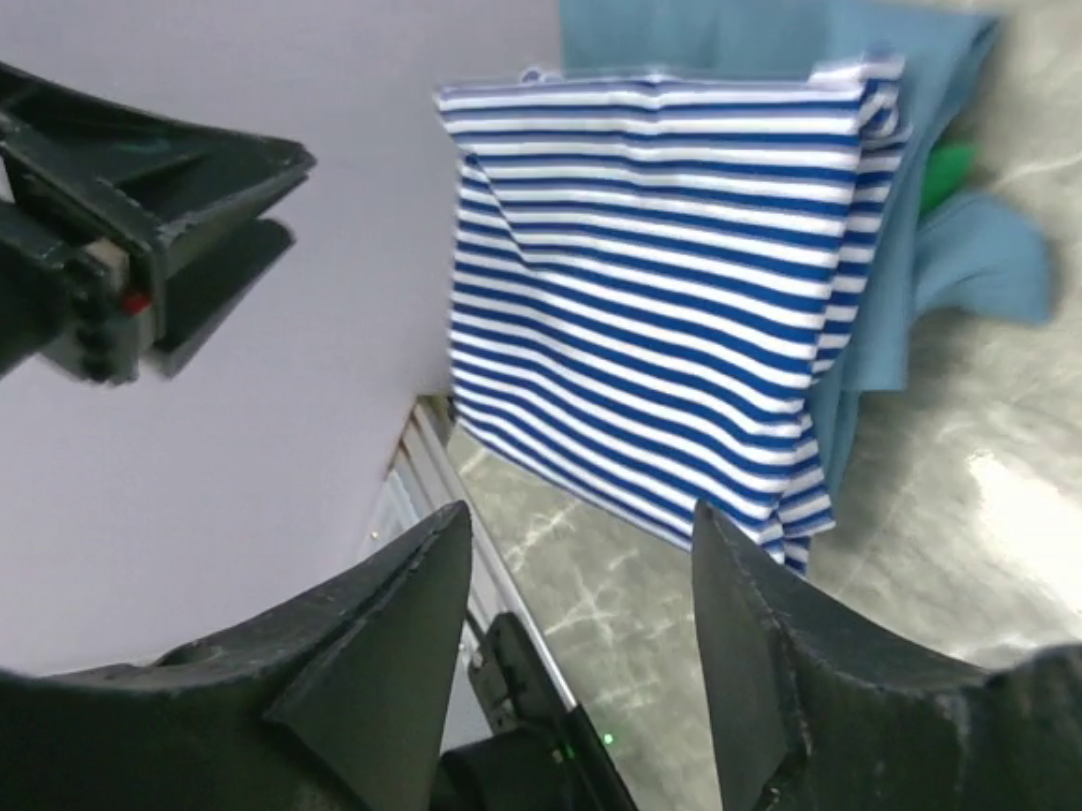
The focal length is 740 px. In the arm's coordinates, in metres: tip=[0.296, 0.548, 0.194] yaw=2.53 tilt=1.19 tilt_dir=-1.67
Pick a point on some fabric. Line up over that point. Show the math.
Fabric: at (667, 233)
Going straight down, the gripper lands at: (966, 507)
Gap right in the picture ≈ -0.071 m
Gap up in the picture ≈ 0.100 m
Picture right, in the arm's axes = (cos(yaw), sin(yaw)) = (cos(2.53), sin(2.53)) = (-0.819, 0.574)
Picture up, in the arm's axes = (-sin(yaw), cos(yaw)) = (-0.574, -0.819)
Move = gap right × picture right + gap up × picture up = -0.071 × (-0.819, 0.574) + 0.100 × (-0.574, -0.819) = (0.001, -0.123) m
New position = tip + move = (0.296, 0.548) + (0.001, -0.123) = (0.297, 0.425) m
Length of the move = √(0.001² + (-0.123)²) = 0.123 m
Lined up already (within 0.02 m)? 0.123 ≥ 0.02, so no
